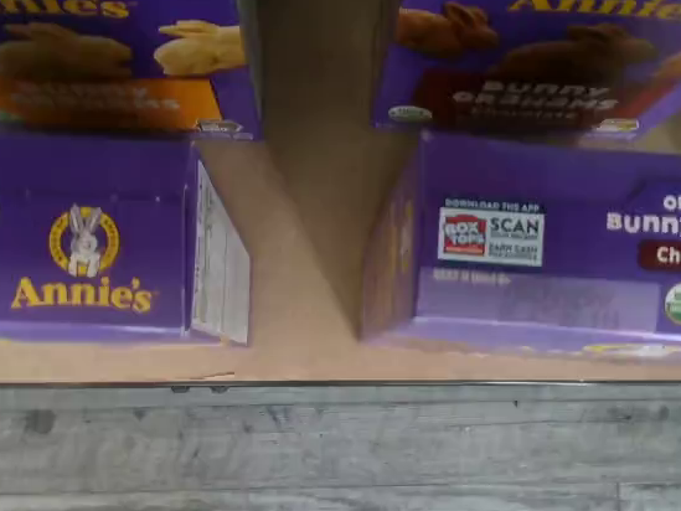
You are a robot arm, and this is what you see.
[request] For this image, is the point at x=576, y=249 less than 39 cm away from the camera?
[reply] Yes.
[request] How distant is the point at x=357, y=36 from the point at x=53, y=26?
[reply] 17.1 cm.
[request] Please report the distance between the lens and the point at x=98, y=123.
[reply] 35.5 cm.
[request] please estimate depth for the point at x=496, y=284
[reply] 17.5 cm.
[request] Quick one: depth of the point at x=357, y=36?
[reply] 38.7 cm.
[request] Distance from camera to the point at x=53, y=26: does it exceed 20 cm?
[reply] Yes.
